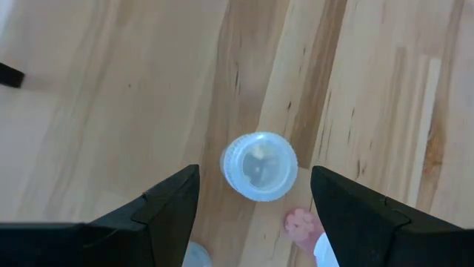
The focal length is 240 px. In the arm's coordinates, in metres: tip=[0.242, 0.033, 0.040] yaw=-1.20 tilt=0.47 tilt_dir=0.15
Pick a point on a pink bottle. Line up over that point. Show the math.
Pink bottle: at (300, 220)
Where the gripper would land: (244, 171)
Offset right in the image ≈ 0.039 m
Offset up in the image ≈ -0.035 m
Image right, in the arm's axes = (cos(yaw), sin(yaw)) = (cos(-1.20), sin(-1.20)) = (0.362, -0.932)
Image up, in the arm's axes = (-sin(yaw), cos(yaw)) = (0.932, 0.362)
Move = offset right × image right + offset up × image up = 0.039 × (0.362, -0.932) + (-0.035) × (0.932, 0.362) = (-0.019, -0.049) m
Goal = tip + move = (0.242, 0.033) + (-0.019, -0.049) = (0.223, -0.016) m
Distance to move = √((-0.019)² + (-0.049)²) = 0.053 m
Lined up to begin with (within 0.02 m)? 0.053 ≥ 0.02, so no
